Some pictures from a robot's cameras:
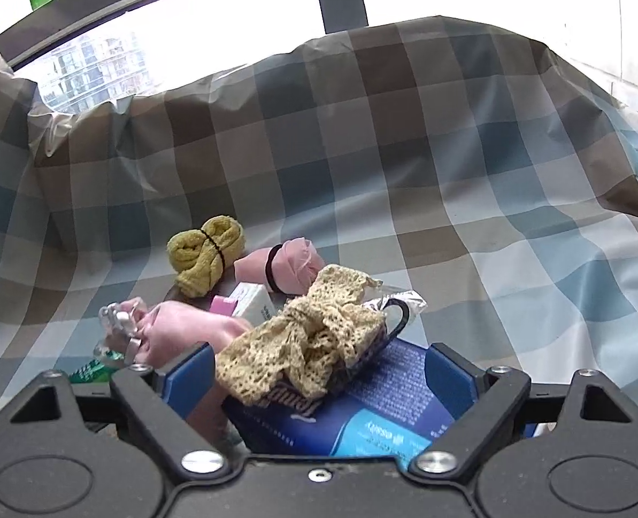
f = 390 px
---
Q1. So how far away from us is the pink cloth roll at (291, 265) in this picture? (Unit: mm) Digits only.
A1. 358

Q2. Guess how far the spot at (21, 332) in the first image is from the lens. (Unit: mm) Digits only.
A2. 423

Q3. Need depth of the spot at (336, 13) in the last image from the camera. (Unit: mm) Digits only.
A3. 523

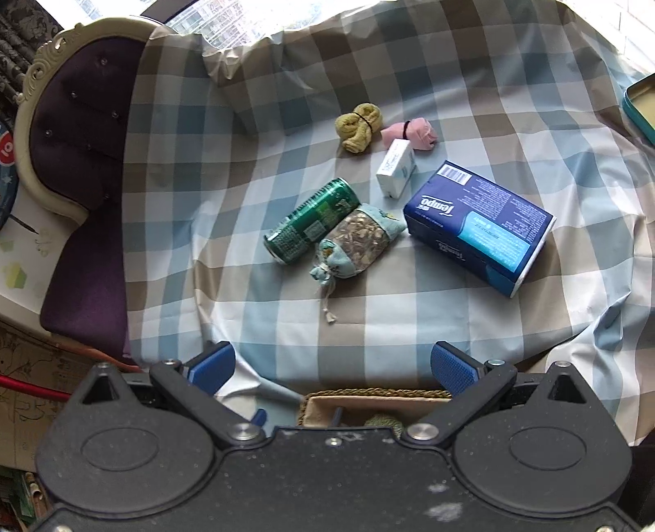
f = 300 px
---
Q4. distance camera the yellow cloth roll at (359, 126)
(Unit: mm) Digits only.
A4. 483

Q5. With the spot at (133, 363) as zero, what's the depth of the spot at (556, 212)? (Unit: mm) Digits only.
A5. -233

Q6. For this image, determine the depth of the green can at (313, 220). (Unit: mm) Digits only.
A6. 418

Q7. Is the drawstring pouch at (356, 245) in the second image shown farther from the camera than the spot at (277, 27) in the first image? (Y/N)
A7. N

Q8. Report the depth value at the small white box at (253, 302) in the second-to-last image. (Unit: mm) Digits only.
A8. 301

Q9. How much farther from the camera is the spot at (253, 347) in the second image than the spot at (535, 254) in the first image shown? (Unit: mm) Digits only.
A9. 83

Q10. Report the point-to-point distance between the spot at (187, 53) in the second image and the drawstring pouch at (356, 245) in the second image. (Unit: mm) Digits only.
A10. 543

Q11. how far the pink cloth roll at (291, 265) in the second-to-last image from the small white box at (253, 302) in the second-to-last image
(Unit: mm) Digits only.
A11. 67

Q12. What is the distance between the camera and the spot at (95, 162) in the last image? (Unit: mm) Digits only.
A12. 516

